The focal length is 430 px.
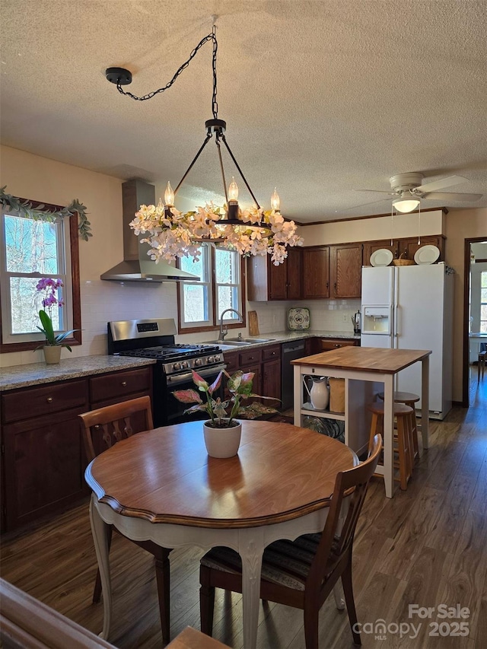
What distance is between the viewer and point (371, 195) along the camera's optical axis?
15.5 feet

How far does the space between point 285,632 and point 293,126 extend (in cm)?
277

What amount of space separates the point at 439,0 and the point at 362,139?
1420mm

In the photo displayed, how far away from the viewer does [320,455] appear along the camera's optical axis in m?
1.78

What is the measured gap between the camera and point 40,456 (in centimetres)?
268

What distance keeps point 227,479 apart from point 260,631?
78cm

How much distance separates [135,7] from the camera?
1.65 meters

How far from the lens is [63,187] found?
3447 mm

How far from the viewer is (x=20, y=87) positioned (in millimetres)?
2215

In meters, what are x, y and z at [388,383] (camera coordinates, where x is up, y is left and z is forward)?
(-0.42, -1.02, 3.01)

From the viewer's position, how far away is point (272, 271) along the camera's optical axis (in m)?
5.64

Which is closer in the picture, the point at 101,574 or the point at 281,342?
the point at 101,574

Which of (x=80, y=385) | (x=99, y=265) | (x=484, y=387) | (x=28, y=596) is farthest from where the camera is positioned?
(x=484, y=387)

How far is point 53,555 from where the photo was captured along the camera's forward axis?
236 cm

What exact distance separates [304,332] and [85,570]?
14.6ft

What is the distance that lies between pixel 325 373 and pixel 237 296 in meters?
2.52

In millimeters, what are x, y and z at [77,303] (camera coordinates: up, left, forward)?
(177, 1374, 3553)

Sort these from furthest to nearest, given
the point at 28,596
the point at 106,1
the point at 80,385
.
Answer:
the point at 80,385
the point at 106,1
the point at 28,596

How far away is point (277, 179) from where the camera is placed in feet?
13.1

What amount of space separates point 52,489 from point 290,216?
433 cm

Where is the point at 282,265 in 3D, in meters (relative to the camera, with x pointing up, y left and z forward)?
(0.81, -0.54, 5.87)

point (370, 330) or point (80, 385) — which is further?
point (370, 330)

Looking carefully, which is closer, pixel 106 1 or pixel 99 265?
pixel 106 1
